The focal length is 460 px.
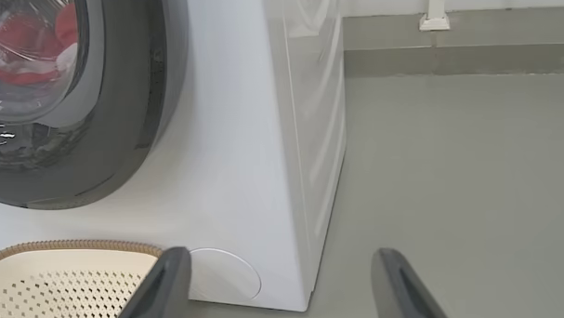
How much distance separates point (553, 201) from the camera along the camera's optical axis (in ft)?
2.291

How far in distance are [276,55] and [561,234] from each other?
505 millimetres

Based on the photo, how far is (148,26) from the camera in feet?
1.096

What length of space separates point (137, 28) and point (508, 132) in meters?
0.750

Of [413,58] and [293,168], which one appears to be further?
[413,58]

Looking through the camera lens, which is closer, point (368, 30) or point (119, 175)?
point (119, 175)

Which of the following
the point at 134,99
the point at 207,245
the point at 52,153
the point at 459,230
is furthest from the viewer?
the point at 459,230

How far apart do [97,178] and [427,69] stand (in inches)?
34.01

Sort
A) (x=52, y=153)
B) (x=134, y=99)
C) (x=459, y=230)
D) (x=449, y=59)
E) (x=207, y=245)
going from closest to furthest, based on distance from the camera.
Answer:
(x=134, y=99) → (x=52, y=153) → (x=207, y=245) → (x=459, y=230) → (x=449, y=59)

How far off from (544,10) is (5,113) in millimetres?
1213

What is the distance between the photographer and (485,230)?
0.666 metres

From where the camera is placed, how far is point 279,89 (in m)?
0.398

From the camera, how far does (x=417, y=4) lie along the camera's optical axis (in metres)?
1.189

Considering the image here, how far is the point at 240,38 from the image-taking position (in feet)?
1.209

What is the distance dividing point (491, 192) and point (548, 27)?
1.851 feet

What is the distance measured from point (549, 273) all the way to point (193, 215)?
45.8 centimetres

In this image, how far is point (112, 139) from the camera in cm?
40.1

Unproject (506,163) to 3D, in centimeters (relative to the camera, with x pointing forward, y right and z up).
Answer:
(79.2, 38.2, -1.0)

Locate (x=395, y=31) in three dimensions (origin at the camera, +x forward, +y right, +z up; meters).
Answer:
(1.154, 0.276, 0.309)

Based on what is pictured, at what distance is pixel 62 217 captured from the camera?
21.96 inches

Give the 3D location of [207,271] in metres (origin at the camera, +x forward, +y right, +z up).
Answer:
(0.557, -0.093, -0.141)

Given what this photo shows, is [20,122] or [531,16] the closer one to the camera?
[20,122]

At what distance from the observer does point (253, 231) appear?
495 mm
